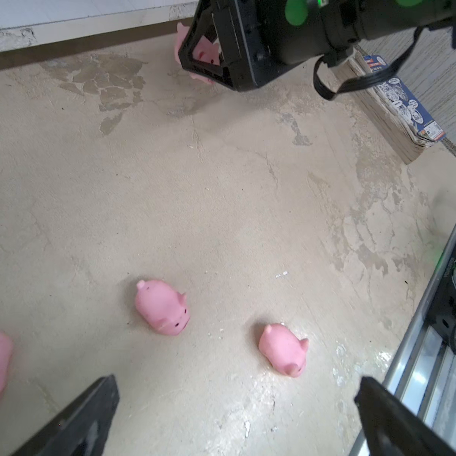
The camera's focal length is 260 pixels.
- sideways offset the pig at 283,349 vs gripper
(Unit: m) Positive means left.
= -0.041
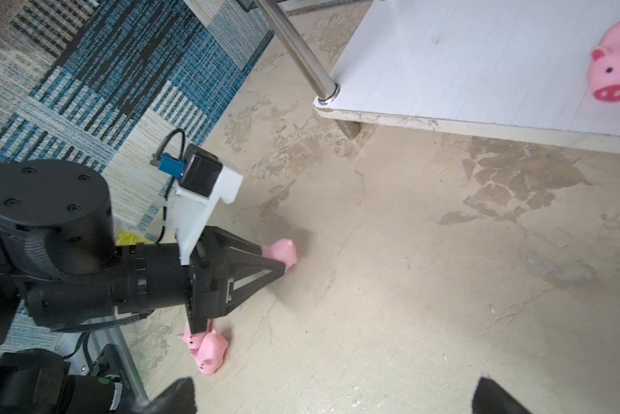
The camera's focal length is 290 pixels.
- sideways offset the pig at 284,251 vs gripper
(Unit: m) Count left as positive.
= +0.057
